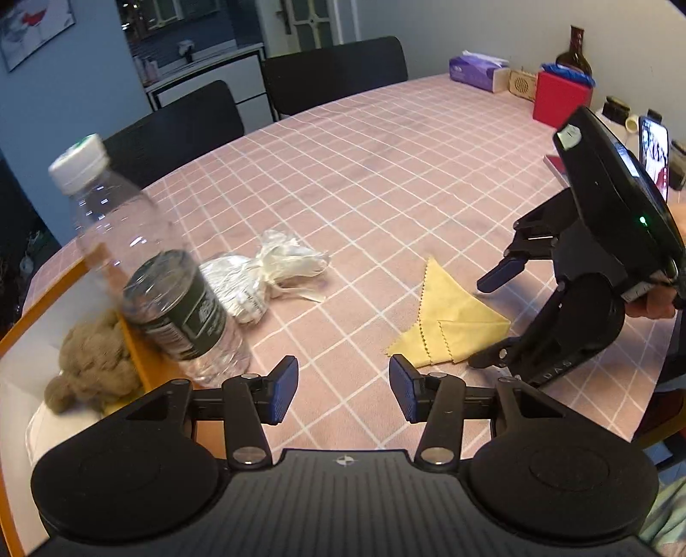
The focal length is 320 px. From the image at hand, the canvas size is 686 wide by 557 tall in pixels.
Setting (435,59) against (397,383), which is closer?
(397,383)

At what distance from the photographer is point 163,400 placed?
3.06 inches

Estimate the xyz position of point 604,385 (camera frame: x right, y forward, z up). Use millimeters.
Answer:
(235, 214, -89)

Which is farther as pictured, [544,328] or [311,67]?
[311,67]

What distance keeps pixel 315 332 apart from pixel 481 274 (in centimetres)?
17.8

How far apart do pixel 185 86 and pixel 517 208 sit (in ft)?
6.03

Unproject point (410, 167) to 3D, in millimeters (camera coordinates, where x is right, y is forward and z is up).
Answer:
(94, 444, 177)

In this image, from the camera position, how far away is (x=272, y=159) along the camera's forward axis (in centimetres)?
50.7

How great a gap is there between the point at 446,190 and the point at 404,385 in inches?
13.91

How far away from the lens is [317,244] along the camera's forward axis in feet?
1.19

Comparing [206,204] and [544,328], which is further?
[206,204]

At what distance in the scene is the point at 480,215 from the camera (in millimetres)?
366

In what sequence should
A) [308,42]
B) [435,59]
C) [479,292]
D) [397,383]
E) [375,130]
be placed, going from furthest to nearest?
[308,42] > [435,59] > [375,130] > [479,292] > [397,383]

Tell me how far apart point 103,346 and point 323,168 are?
394mm

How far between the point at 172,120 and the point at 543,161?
0.72 m

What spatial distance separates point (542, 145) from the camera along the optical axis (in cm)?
48.1

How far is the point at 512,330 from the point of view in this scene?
0.27m

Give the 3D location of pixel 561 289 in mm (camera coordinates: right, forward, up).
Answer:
(131, 166, -1)

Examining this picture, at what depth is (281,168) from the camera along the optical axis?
48.4 cm

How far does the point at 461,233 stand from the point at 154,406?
1.133 ft

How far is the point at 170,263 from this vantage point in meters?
0.17

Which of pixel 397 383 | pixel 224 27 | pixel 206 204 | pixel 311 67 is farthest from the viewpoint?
pixel 224 27

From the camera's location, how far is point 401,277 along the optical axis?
0.32 m
